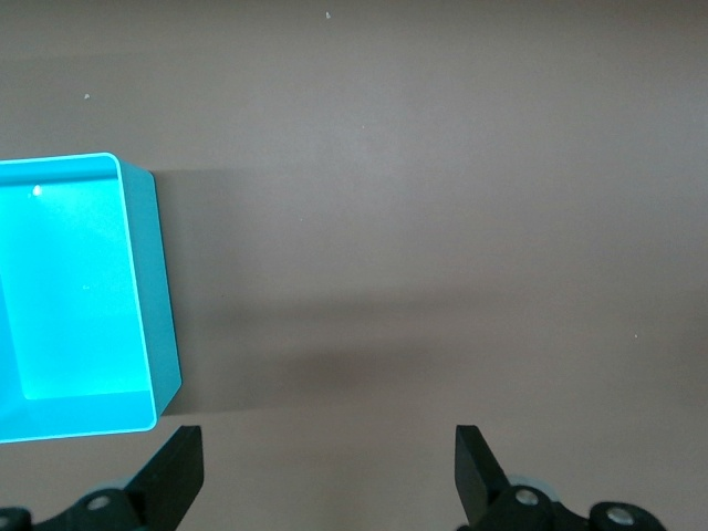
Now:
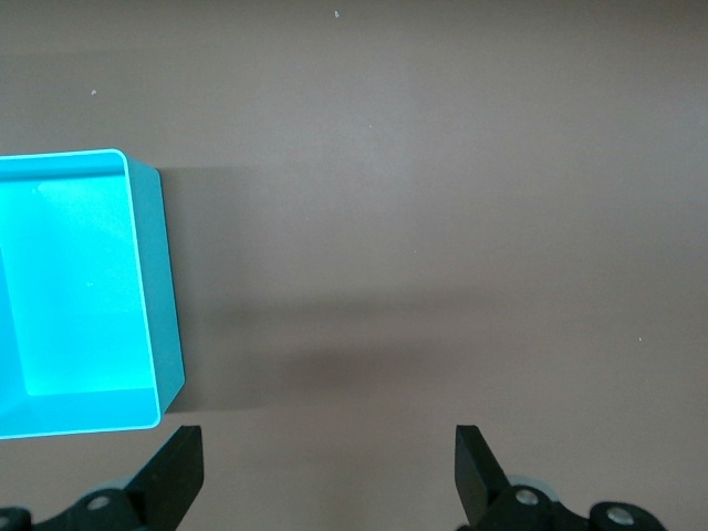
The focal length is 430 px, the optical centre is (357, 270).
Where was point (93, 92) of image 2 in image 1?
[86, 96]
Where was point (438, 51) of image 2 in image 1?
[430, 50]
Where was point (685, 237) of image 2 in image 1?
[681, 234]
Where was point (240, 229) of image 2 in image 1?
[235, 231]
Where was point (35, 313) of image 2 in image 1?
[32, 317]
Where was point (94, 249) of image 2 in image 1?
[90, 252]
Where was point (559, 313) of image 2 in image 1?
[555, 312]
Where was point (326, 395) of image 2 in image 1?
[323, 396]
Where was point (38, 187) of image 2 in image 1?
[33, 191]
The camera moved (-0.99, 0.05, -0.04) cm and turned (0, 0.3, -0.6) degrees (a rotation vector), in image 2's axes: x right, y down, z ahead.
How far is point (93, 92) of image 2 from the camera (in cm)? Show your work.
Same point in image 1: (86, 96)
Lens distortion: small
Without the rotation = (86, 96) rotated by (0, -0.3, 0.6) degrees = (85, 93)
Shift in x = 85 - 93 = -8 px, too small to triangulate
Estimated depth ≈ 52.5 cm
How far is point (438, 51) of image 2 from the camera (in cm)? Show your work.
Same point in image 1: (430, 50)
Lens distortion: small
Without the rotation = (430, 50) rotated by (0, -0.3, 0.6) degrees = (430, 51)
Shift in x = 430 - 438 = -8 px, too small to triangulate
Estimated depth ≈ 52.3 cm
